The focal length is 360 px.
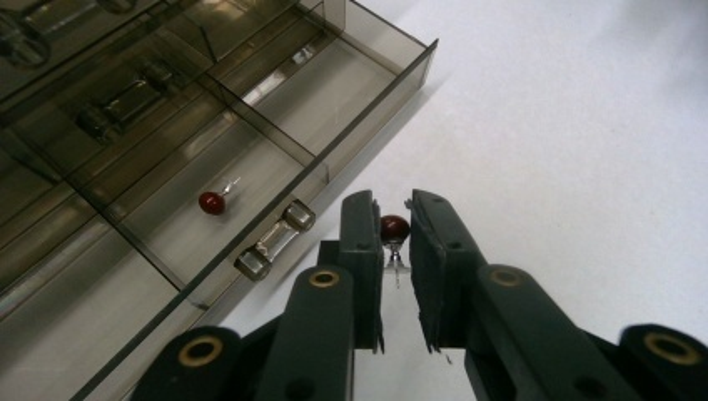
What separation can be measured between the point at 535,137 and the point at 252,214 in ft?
0.481

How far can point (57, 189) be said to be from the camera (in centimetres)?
12.5

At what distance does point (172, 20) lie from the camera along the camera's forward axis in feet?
0.388

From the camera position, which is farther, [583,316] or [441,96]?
[441,96]

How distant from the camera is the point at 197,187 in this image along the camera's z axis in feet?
0.533

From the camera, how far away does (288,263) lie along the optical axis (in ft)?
0.502

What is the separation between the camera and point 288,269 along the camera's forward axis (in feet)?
0.499

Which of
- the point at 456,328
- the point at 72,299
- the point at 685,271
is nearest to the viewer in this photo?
the point at 456,328

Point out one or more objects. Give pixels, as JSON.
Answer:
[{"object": "wire lead", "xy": [231, 186]}]

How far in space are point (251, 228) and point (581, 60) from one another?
212mm

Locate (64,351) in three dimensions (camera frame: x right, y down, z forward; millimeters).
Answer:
(-107, 57, 133)

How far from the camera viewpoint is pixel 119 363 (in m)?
0.106

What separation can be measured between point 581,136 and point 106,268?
23.4 centimetres

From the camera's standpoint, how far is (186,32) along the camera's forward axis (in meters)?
0.125

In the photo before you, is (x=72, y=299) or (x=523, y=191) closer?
(x=72, y=299)

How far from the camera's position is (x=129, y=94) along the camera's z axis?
4.73 inches

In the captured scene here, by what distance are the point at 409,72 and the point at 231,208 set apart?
0.323 feet

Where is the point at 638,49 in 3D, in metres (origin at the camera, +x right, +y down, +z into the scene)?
(0.175, -0.092, 0.219)
